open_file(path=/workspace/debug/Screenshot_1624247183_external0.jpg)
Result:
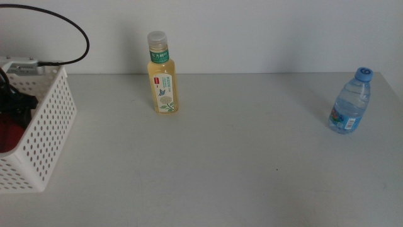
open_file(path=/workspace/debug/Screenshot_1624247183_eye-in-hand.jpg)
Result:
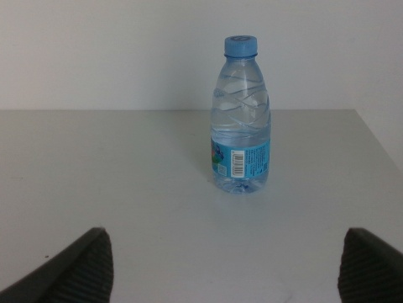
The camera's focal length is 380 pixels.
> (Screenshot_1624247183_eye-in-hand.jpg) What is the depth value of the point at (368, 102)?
I'd estimate 60 cm.
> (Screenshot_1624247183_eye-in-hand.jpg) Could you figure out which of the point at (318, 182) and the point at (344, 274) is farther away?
The point at (318, 182) is the more distant one.
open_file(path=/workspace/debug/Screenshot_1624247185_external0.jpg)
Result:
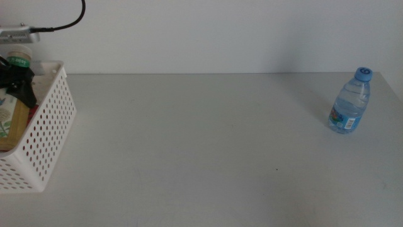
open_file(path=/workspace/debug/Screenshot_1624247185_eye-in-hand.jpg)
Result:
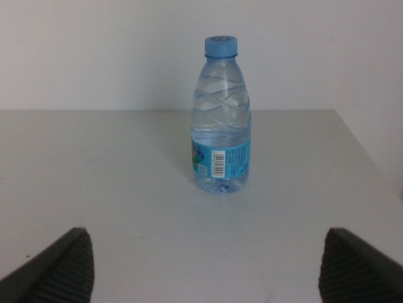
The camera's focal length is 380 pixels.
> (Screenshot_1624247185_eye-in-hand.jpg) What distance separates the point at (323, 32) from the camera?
I'd estimate 56 cm.
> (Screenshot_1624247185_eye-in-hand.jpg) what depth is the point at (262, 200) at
It's about 41 cm away.
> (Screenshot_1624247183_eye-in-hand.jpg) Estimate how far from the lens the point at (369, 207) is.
39 cm from the camera.
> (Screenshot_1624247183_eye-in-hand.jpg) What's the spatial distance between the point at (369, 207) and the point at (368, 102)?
Just about 27 cm.
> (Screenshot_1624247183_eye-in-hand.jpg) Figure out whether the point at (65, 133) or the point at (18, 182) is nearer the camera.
The point at (18, 182), it seems.
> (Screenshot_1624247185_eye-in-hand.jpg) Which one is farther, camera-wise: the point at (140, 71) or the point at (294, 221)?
The point at (140, 71).
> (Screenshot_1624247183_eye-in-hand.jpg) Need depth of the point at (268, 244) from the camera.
Close to 35 cm.
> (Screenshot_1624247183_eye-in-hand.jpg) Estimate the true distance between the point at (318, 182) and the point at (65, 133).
Estimated: 37 cm.
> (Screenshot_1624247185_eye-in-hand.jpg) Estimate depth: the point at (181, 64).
59 cm or so.
